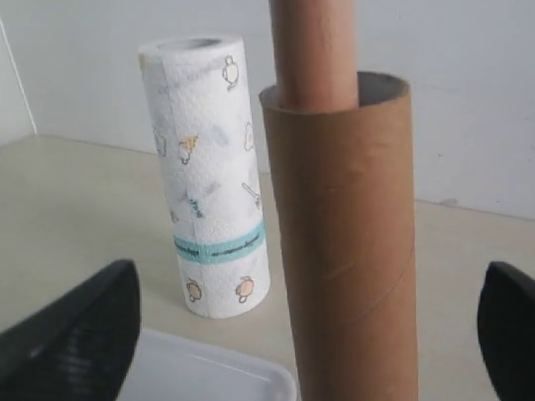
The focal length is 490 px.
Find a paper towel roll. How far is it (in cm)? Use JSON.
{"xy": [206, 170], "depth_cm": 39.2}
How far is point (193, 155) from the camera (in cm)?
38.7
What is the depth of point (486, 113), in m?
0.527
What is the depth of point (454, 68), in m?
0.526
